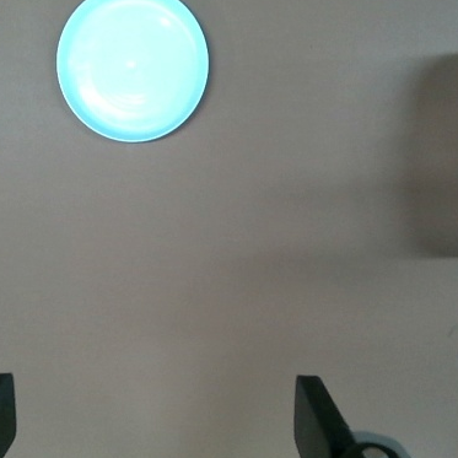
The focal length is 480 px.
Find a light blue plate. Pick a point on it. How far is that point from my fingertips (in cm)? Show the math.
Where the fingertips would meet: at (154, 402), depth ~ 16.4 cm
Light blue plate: at (133, 50), depth ~ 58.5 cm
Ahead = object depth - fingertip depth = 58.5 - 16.4 = 42.1 cm
Right of the fingertips ~ -5.3 cm
Down from the fingertips ~ -27.4 cm
Straight-line distance = sqrt(ahead**2 + right**2 + down**2) = sqrt(42.1**2 + (-5.3)**2 + (-27.4)**2) = 50.5 cm
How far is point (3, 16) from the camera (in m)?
0.590
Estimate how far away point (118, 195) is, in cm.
62.4
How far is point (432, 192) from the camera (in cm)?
61.0
